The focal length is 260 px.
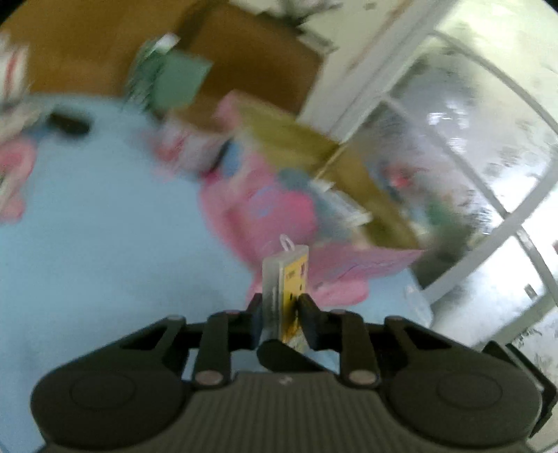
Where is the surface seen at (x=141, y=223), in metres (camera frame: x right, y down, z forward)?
(-0.127, -0.013, 0.203)

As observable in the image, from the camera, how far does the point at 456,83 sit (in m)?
0.472

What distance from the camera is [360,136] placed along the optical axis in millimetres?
696

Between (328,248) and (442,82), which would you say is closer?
(328,248)

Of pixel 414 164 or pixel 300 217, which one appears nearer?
pixel 300 217

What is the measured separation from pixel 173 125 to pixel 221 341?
0.258 metres

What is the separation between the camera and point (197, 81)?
0.361 m

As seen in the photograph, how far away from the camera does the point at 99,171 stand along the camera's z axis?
0.209 meters

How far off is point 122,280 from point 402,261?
0.364 metres

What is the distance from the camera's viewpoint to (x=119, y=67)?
1.020ft

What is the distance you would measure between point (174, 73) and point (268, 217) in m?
0.316

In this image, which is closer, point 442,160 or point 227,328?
point 227,328

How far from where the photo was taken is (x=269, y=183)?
0.785 ft

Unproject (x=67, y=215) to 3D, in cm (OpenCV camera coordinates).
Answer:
(-18.3, -1.9, 15.9)

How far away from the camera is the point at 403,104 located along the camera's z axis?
58.9 cm

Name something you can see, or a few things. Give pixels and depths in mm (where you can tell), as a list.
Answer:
- printed tub (181,146): 263 mm
- black case (68,122)

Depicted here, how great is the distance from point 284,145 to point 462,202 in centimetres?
43.8

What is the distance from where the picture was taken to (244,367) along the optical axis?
17.6cm
